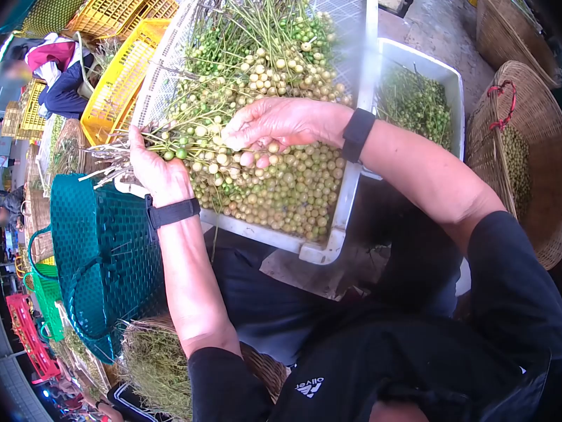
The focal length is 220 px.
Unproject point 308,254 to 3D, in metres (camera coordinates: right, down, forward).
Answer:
(0.043, 0.068, 0.334)

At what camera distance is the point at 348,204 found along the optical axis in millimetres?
333

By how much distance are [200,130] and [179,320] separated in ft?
0.87

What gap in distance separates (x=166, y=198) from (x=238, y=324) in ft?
0.71

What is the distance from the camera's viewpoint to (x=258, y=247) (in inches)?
18.70

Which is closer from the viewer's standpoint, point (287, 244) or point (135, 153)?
point (135, 153)

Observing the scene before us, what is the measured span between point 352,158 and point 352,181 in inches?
3.77

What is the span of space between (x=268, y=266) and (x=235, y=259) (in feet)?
1.30

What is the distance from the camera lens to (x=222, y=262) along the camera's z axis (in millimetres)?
346

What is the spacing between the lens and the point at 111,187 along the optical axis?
0.43 meters

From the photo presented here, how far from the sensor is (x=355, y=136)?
210mm

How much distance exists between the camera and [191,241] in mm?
256

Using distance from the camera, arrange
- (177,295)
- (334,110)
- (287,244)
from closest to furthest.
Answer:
(334,110)
(177,295)
(287,244)

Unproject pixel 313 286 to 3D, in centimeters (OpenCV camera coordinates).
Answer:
(11.2, 26.1, 71.5)

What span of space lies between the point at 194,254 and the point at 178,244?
0.03 metres

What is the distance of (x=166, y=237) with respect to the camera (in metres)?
0.24

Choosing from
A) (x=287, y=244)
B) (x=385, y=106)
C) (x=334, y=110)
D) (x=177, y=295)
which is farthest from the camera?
(x=385, y=106)

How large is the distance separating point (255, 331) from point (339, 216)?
0.765 ft

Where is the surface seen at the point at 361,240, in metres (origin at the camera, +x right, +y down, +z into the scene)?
(0.261, 0.095, 0.662)

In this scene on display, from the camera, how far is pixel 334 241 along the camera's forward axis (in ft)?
1.05

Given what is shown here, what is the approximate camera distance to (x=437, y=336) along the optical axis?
282 mm

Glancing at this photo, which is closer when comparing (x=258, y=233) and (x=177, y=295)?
(x=177, y=295)
